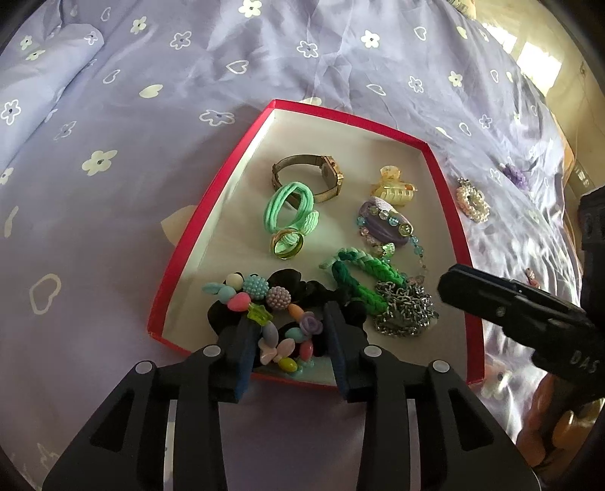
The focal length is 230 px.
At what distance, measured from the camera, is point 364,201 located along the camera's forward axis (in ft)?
0.671

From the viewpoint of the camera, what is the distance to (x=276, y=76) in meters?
0.297

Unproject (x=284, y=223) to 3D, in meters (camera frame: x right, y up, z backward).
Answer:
(-0.005, 0.020, -0.177)

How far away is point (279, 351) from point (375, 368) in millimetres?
52

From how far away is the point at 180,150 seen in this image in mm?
196

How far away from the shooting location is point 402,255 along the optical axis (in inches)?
6.91

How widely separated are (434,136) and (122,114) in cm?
46.9

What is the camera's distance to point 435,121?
333 mm

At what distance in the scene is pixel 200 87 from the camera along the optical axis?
0.261m

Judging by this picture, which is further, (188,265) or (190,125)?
(190,125)

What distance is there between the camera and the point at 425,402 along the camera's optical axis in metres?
0.056

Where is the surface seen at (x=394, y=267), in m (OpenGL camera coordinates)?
(0.078, -0.015, -0.166)

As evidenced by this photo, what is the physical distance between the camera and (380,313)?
0.461ft

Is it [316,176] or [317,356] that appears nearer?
[317,356]

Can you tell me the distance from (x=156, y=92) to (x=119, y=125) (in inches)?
3.30

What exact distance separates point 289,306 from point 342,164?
16.7 centimetres

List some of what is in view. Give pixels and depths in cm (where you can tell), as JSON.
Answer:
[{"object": "pearl bracelet", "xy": [472, 199]}, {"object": "gold ring", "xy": [286, 246]}, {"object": "purple trinket", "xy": [513, 175]}, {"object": "red-rimmed tray", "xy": [182, 246], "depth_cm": 12.9}, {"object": "green braided band", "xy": [363, 280]}, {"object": "silver chain", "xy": [405, 310]}]
